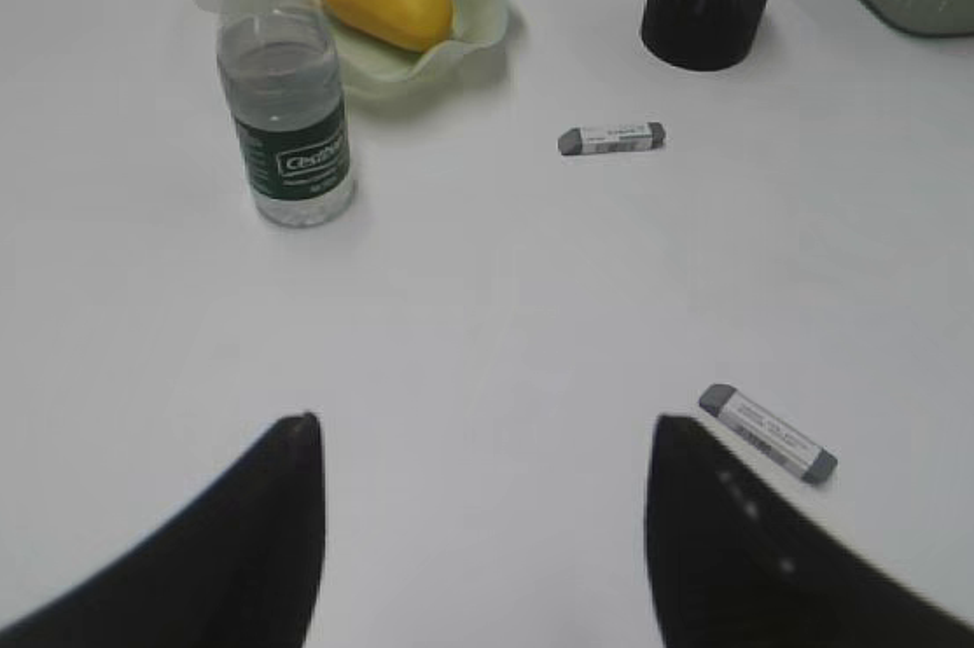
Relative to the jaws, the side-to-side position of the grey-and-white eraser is 140 mm to the right.
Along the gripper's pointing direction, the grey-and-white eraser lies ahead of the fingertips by 247 mm.
